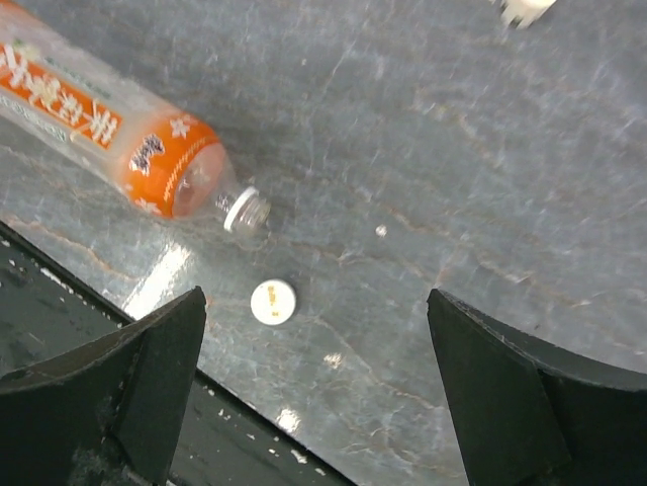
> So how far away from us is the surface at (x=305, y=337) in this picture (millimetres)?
271mm
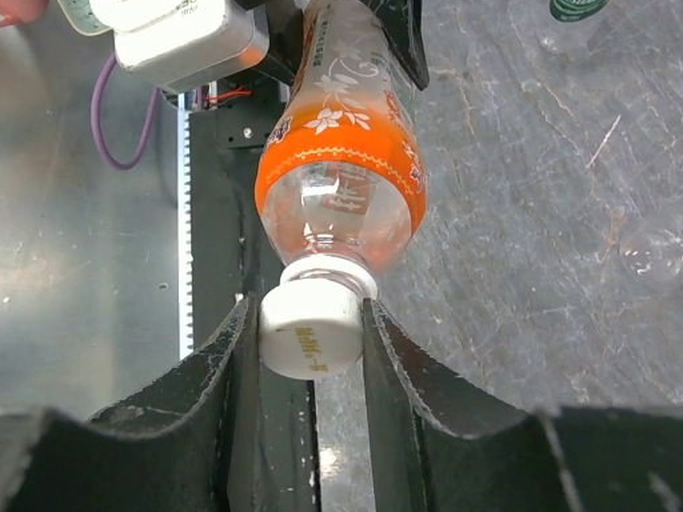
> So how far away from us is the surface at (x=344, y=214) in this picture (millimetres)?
168mm
